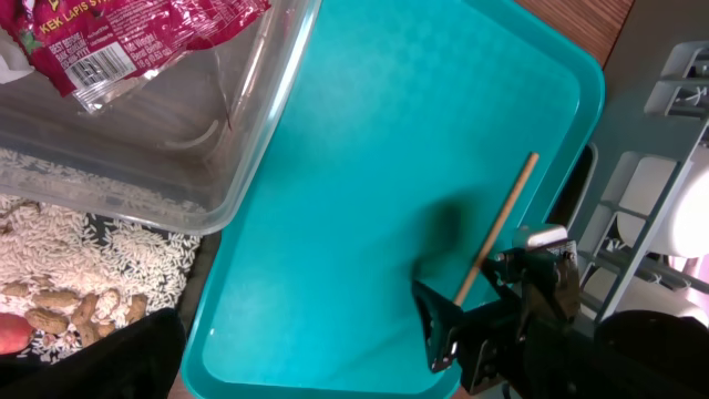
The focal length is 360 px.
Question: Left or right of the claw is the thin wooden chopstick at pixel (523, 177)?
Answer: right

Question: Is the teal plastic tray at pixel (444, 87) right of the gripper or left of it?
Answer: right

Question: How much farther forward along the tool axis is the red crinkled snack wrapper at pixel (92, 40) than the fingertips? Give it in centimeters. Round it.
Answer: 14

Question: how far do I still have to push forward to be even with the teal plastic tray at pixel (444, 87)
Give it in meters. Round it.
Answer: 0.25

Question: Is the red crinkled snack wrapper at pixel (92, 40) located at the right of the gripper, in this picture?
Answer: No

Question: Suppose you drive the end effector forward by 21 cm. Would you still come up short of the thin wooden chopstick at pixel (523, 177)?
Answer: Yes

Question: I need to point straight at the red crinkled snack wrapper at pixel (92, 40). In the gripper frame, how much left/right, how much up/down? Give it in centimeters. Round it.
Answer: 14 left, 7 up

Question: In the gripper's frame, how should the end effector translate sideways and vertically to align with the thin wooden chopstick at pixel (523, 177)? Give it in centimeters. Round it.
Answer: 17 right, 7 down

